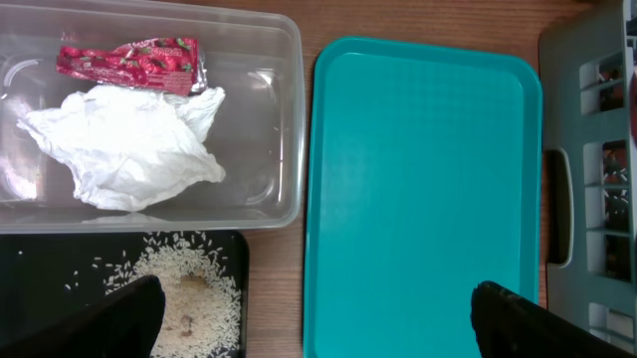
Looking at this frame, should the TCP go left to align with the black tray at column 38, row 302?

yes

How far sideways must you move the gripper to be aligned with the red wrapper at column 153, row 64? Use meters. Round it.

left: 0.16

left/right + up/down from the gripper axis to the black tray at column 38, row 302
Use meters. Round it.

left: 0.29; down: 0.19

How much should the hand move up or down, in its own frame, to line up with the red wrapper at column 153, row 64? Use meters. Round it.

up: 0.04

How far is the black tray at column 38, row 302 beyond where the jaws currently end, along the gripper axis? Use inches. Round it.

7

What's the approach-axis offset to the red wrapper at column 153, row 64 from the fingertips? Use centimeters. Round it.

27

